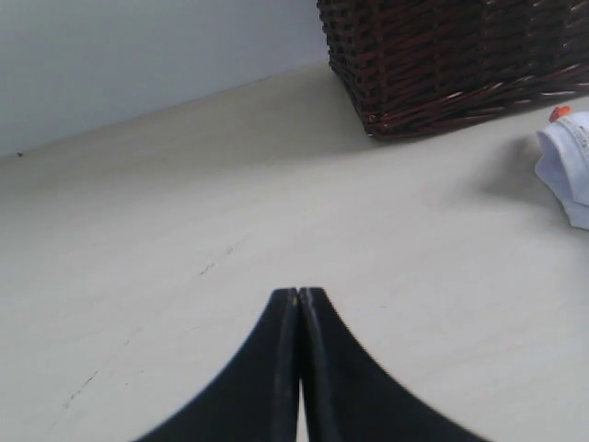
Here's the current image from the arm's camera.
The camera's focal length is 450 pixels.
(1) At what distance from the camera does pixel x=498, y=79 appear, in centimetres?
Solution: 41.7 cm.
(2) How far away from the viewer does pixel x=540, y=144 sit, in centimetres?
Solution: 36.9 cm.
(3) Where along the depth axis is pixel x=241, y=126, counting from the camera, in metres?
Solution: 0.543 m.
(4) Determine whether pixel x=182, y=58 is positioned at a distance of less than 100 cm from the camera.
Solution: Yep.
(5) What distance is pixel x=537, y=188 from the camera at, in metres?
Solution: 0.357 m.
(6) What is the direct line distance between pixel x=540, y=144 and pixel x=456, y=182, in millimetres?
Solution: 71 mm.
